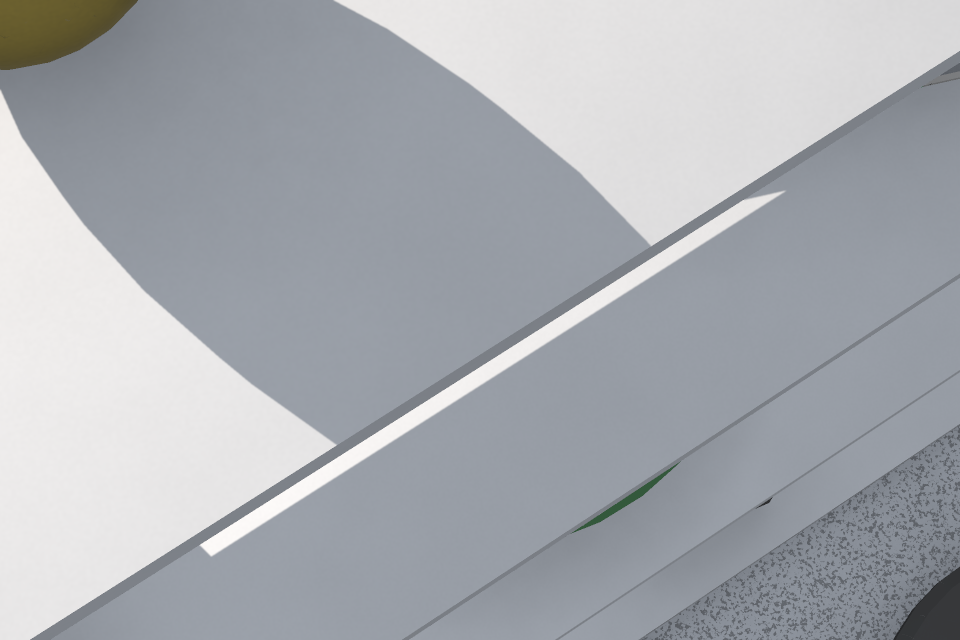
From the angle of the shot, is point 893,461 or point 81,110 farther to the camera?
point 893,461

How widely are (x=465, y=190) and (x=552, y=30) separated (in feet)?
0.088

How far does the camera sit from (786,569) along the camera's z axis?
79.7 centimetres

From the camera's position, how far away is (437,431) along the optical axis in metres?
0.441

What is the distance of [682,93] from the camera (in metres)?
0.271

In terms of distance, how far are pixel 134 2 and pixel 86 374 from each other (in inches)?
1.95

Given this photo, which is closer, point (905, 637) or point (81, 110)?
point (81, 110)

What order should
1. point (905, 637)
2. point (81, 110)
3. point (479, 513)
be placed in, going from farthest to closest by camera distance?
1. point (905, 637)
2. point (479, 513)
3. point (81, 110)

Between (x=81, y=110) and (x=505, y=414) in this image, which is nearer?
(x=81, y=110)

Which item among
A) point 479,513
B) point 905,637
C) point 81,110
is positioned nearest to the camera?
point 81,110

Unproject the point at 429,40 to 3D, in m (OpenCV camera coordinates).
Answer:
(-0.007, -0.039, 0.274)

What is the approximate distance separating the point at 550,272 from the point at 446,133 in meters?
0.025

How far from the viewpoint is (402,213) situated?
0.873 feet

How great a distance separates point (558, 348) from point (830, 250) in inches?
2.66

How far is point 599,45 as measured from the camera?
27.3 cm

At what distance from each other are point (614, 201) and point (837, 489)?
55.6 centimetres

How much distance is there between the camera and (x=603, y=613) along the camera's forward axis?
0.786 meters

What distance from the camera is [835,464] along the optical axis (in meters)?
0.804

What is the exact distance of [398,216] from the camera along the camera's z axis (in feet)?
0.872

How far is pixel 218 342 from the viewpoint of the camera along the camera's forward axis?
10.26 inches

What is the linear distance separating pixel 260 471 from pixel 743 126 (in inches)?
3.19

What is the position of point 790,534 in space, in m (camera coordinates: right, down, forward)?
(0.126, 0.087, 0.795)

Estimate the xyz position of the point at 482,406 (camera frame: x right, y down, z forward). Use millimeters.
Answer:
(1, 20, 443)
